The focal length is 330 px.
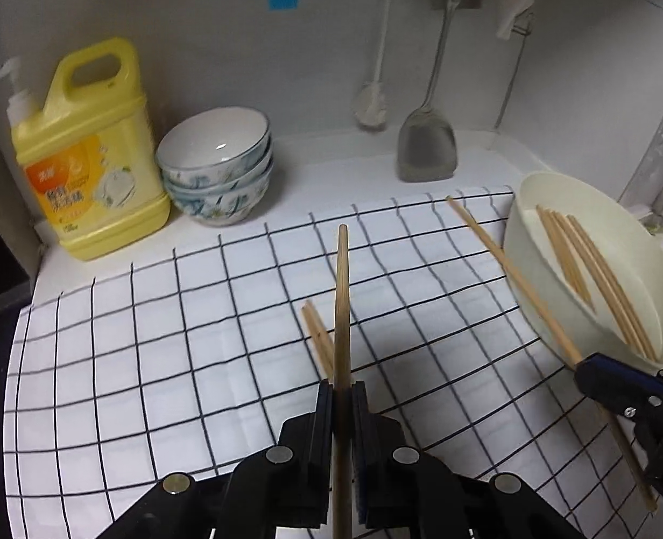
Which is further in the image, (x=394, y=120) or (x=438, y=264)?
(x=394, y=120)

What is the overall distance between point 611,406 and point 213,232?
1.189 ft

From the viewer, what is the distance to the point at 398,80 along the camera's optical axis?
0.394m

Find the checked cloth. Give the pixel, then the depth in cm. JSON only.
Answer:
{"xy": [180, 351], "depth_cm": 24.3}

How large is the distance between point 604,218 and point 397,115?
33.9cm

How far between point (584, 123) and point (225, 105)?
50.3 centimetres

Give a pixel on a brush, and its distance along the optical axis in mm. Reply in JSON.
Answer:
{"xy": [373, 104], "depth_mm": 396}

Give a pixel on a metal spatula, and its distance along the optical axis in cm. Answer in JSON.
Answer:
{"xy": [427, 147], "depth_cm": 38.7}

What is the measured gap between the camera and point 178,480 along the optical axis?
0.059m

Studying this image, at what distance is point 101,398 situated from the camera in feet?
0.678

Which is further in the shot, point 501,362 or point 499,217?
point 499,217

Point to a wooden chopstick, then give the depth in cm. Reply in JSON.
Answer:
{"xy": [341, 298], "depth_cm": 16.9}

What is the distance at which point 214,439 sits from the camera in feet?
0.655

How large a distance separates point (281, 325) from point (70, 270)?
0.888ft

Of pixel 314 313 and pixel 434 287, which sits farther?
pixel 434 287

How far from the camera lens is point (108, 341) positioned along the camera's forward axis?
239mm

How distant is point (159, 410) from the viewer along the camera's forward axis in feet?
0.685

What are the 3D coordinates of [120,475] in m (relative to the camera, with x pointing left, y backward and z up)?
(0.158, -0.169, -0.144)

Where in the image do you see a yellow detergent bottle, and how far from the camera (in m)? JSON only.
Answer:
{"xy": [88, 152], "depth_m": 0.226}

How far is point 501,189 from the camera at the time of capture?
40.1 centimetres

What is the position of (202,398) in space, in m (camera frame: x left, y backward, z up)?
(0.098, -0.219, -0.094)

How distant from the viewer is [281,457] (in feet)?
0.229
